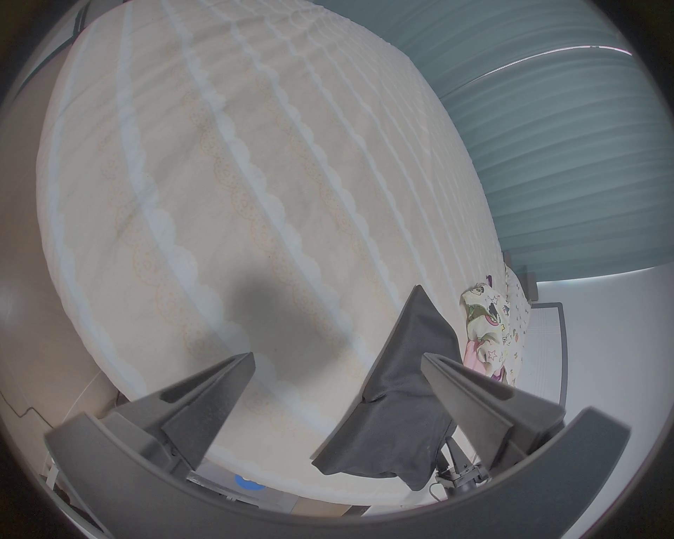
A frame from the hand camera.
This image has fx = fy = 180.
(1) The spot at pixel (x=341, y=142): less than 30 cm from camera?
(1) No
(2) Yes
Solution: 2
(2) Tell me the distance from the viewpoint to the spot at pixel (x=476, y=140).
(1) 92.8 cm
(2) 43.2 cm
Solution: 1
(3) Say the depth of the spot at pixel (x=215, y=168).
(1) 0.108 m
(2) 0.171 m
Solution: 1
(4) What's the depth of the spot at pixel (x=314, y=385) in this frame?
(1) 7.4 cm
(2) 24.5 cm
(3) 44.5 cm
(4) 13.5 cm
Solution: 4
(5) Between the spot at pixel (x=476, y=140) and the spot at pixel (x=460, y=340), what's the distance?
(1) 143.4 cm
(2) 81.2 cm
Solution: 1
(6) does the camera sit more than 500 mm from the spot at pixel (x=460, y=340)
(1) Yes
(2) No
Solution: 2
